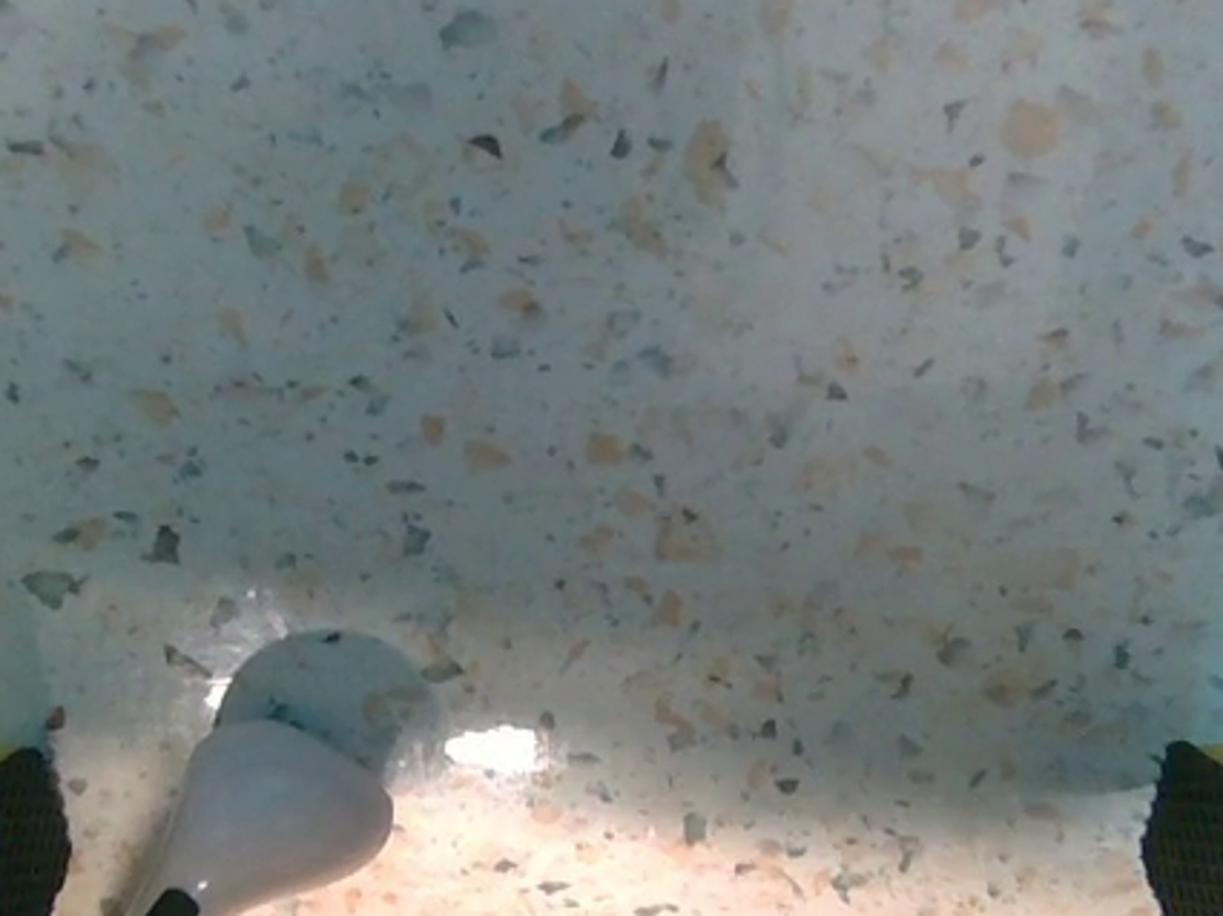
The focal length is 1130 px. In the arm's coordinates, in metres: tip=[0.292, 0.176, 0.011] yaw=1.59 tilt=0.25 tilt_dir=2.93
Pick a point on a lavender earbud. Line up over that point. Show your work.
Lavender earbud: pixel (251, 808)
Where the gripper would land: (599, 788)
Offset right in the image: about -0.027 m
Offset up in the image: about 0.005 m
Image right, in the arm's axes = (cos(yaw), sin(yaw)) = (cos(1.59), sin(1.59)) = (-0.019, 1.000)
Image up, in the arm's axes = (-sin(yaw), cos(yaw)) = (-1.000, -0.019)
Move = offset right * image right + offset up * image up = -0.027 * (-0.019, 1.000) + 0.005 * (-1.000, -0.019) = (-0.004, -0.027) m
New position = tip + move = (0.292, 0.176) + (-0.004, -0.027) = (0.288, 0.149) m
Distance to move = sqrt((-0.004)^2 + (-0.027)^2) = 0.027 m
Lined up already (within 0.02 m)? 0.027 >= 0.02, so no
